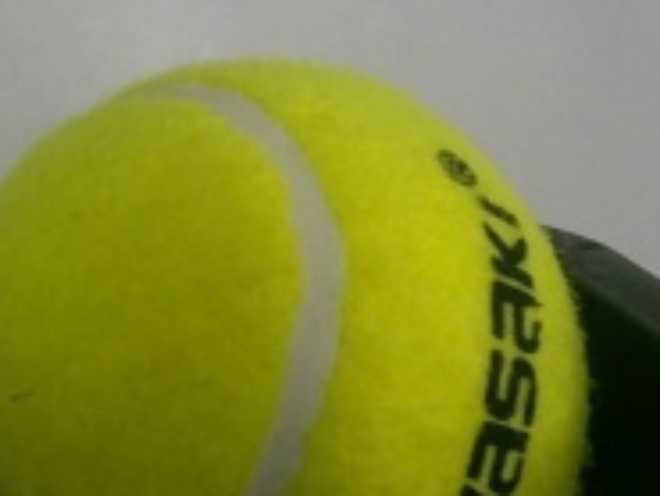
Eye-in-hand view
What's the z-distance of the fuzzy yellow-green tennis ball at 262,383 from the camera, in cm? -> 6.3 cm
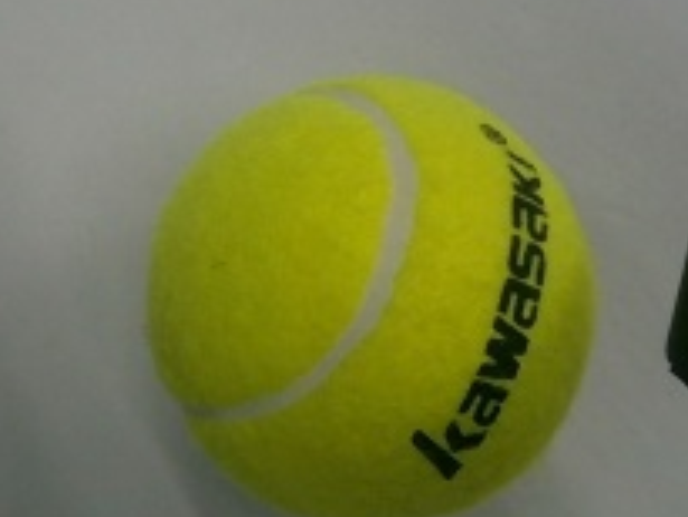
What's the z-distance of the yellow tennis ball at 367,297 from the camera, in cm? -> 8.4 cm
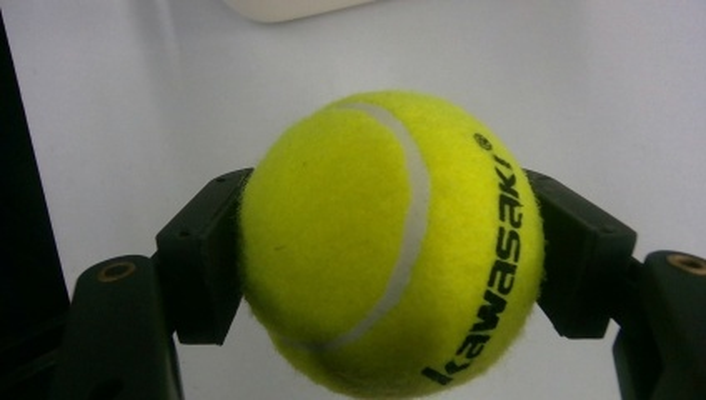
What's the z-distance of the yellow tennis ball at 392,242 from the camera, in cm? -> 6.3 cm
